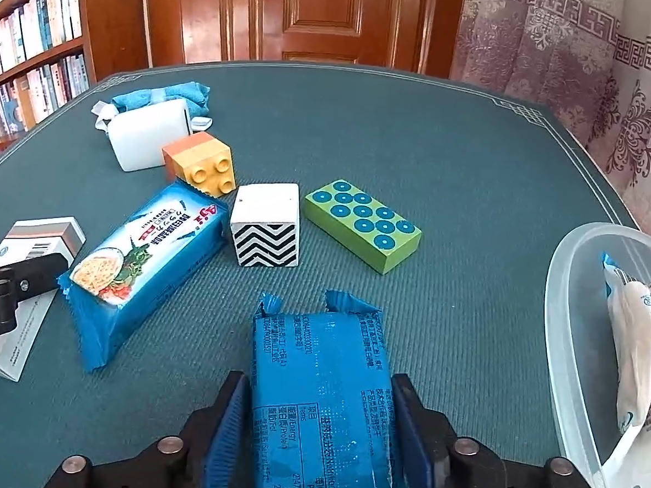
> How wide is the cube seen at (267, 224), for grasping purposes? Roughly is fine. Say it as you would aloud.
Three centimetres.
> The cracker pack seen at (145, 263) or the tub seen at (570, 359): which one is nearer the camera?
The tub.
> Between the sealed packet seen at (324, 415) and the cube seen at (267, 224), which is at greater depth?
The cube.
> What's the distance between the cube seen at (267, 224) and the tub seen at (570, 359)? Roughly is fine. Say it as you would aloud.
Fourteen centimetres.
